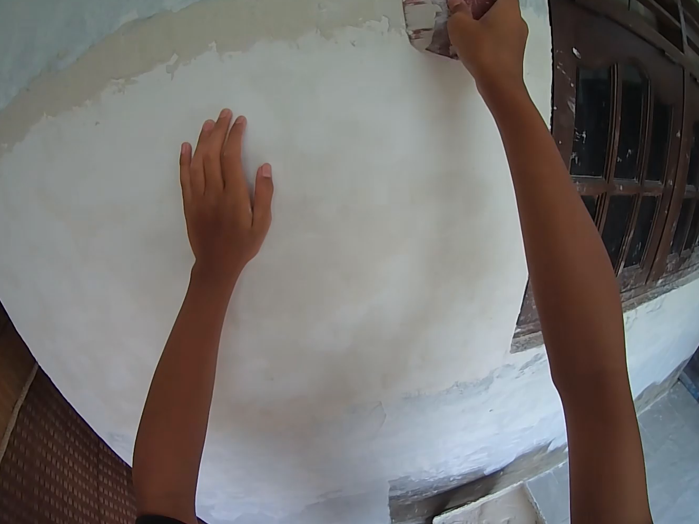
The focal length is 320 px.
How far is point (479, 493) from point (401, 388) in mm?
1003

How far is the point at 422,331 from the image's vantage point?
0.476 metres

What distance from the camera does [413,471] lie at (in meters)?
0.754

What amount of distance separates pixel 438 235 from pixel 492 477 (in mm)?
1116

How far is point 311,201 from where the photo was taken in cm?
35.4

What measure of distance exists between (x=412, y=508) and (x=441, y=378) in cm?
85.0

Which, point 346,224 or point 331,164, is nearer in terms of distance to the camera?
point 331,164

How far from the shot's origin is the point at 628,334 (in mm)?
632

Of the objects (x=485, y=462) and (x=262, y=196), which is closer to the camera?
(x=262, y=196)

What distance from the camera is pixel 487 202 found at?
39.2 cm

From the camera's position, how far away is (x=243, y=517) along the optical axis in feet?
2.630

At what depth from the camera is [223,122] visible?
27.9cm

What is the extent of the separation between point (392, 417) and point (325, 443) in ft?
0.502

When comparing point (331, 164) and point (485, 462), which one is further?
point (485, 462)

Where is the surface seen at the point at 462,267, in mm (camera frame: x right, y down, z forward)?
(157, 7, 434)

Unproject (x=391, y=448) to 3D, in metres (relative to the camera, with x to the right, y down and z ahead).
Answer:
(0.094, 0.427, 0.651)

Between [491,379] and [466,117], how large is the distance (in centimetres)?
49.2

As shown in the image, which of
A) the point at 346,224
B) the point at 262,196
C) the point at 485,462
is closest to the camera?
the point at 262,196

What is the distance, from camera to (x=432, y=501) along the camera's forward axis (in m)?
0.972

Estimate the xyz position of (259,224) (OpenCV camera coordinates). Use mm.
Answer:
(-93, -39, 324)

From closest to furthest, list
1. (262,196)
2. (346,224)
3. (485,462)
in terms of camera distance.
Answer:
(262,196), (346,224), (485,462)

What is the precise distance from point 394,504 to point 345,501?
8.65 inches

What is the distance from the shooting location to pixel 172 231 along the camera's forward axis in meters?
0.321
